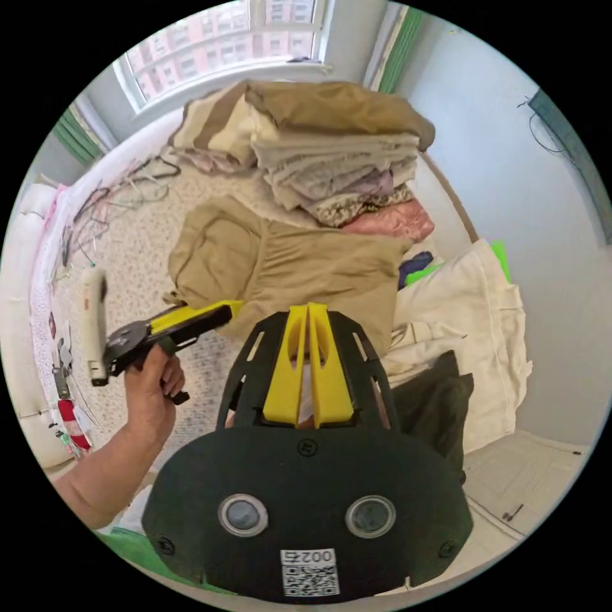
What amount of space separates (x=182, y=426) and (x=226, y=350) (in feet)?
0.92

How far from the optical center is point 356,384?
2.73 inches

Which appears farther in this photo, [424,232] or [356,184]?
[424,232]

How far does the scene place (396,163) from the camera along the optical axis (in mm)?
322

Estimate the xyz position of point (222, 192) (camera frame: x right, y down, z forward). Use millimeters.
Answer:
(-257, -351, 432)

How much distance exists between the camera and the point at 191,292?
242 mm

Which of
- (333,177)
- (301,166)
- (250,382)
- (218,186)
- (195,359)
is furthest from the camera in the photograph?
(218,186)

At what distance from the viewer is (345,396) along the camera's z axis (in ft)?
0.22

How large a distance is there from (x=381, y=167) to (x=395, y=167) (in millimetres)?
75

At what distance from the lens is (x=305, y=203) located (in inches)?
15.28

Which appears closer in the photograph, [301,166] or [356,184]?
[301,166]

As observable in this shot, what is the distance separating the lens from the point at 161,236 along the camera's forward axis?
41.1cm

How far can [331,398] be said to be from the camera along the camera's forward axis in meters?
0.07

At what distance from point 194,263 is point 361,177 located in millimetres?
406

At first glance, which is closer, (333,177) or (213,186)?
(333,177)

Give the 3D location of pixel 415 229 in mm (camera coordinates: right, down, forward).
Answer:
(295, -220, 406)

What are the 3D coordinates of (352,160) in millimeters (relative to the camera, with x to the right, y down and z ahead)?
(93, -308, 287)

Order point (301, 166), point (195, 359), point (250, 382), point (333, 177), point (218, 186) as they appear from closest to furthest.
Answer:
1. point (250, 382)
2. point (301, 166)
3. point (333, 177)
4. point (195, 359)
5. point (218, 186)

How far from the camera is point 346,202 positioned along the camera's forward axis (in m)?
0.38

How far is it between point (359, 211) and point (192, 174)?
1.878ft

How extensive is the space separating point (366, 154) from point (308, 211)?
0.637 feet

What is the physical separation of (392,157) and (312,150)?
0.19m

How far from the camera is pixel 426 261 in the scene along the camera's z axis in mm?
334
